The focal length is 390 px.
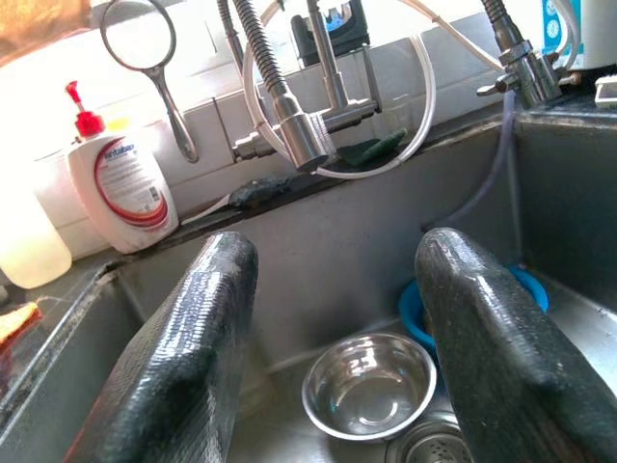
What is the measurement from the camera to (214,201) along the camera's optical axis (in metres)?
0.490

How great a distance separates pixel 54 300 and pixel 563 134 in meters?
0.542

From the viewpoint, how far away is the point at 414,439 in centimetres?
37.9

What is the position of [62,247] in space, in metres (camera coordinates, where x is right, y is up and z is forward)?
(-0.300, -0.020, 0.461)

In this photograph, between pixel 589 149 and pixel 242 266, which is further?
pixel 589 149

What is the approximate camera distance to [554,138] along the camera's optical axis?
0.406 meters

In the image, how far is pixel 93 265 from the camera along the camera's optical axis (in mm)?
442

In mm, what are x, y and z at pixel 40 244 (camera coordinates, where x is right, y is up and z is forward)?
(-310, -16, 438)

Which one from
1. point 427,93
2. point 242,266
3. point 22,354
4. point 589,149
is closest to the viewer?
point 242,266

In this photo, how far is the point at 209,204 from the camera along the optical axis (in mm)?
490

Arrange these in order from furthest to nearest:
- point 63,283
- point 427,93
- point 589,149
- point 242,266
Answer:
point 427,93 → point 63,283 → point 589,149 → point 242,266

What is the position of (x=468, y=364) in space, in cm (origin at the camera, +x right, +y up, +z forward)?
(3.0, -2.6, 7.3)

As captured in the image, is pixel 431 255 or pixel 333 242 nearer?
pixel 431 255

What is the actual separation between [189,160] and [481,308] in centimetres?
45.7

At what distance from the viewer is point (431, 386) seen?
0.384m

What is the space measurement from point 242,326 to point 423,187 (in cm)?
42.9

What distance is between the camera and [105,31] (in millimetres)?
417

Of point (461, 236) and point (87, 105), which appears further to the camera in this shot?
point (87, 105)

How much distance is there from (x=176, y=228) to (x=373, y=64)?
0.312 meters

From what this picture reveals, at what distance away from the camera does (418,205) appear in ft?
1.583

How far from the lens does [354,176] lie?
0.437 m

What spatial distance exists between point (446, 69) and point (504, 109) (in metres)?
0.090
